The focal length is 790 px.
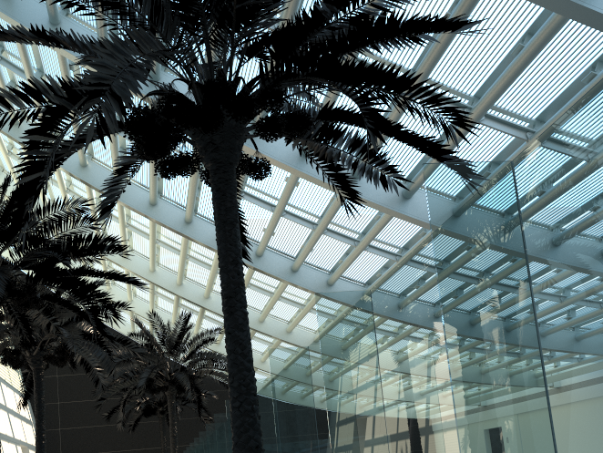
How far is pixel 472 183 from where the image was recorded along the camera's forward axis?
4.34 metres

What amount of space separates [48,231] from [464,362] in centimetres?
960

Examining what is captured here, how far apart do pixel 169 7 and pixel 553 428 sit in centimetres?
504

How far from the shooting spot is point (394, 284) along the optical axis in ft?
21.0

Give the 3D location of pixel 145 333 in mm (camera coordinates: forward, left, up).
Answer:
(25762, 5136, -3489)

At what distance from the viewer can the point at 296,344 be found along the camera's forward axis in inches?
1001

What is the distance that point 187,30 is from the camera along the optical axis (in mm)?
7446

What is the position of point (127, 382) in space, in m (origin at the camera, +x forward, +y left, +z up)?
(24.68, 5.52, -4.92)

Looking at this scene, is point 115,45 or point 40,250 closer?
point 115,45

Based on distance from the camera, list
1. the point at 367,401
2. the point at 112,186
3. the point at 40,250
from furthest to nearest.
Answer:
1. the point at 40,250
2. the point at 112,186
3. the point at 367,401

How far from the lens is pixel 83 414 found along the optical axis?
35.5 meters

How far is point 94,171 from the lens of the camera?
1966 cm

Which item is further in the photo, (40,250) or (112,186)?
(40,250)

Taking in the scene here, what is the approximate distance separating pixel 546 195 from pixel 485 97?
23.4 feet

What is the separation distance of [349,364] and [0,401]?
23263 millimetres

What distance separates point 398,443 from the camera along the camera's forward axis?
638cm

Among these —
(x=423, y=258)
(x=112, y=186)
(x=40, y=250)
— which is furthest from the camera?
(x=40, y=250)

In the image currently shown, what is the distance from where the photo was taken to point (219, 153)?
25.3ft

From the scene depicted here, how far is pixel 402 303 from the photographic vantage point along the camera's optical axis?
6.23 meters

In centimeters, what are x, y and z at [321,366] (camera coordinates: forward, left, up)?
(906, -23, -162)

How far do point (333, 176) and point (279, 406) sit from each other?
2.81 m

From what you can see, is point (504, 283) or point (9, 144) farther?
point (9, 144)

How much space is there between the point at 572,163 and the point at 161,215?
16475 mm
